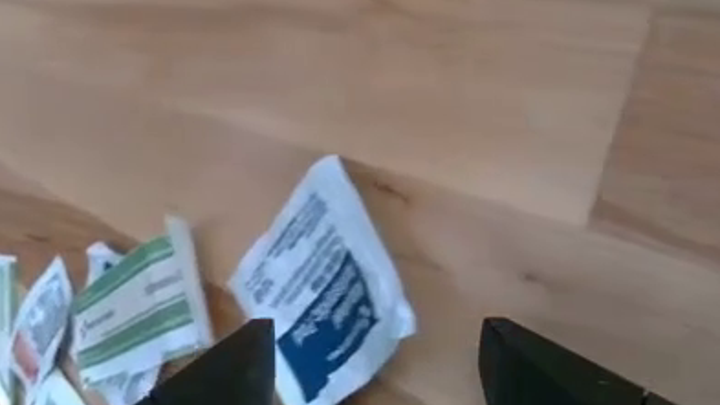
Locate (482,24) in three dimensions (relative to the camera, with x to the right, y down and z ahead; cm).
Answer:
(2.4, -3.4, 11.9)

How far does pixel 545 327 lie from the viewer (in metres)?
0.110

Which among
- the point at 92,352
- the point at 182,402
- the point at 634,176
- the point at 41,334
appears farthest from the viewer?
the point at 41,334

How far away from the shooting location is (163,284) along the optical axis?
6.79 inches

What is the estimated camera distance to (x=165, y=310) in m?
0.172

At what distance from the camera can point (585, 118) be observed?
0.107 meters

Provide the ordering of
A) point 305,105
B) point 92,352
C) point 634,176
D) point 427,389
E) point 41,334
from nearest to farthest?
point 634,176, point 427,389, point 305,105, point 92,352, point 41,334

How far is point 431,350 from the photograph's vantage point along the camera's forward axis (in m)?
0.124

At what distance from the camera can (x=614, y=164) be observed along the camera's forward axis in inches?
4.10

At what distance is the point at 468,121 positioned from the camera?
0.120 meters

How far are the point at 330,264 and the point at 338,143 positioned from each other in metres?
0.028

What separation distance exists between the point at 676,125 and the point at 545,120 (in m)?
0.022

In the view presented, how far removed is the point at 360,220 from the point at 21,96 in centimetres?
18.1

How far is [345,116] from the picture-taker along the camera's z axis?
139mm

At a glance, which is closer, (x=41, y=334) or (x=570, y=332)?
(x=570, y=332)

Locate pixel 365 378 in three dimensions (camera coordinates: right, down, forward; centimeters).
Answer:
(0.1, 3.9, 12.9)

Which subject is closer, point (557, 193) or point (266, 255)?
point (557, 193)

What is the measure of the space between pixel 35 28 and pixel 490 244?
0.206m

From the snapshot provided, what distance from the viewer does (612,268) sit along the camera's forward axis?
0.103m

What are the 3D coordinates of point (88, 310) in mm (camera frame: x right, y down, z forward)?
(-95, 38, 201)

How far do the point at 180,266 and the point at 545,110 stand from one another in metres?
0.108

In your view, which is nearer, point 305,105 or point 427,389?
point 427,389

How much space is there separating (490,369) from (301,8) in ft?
0.316
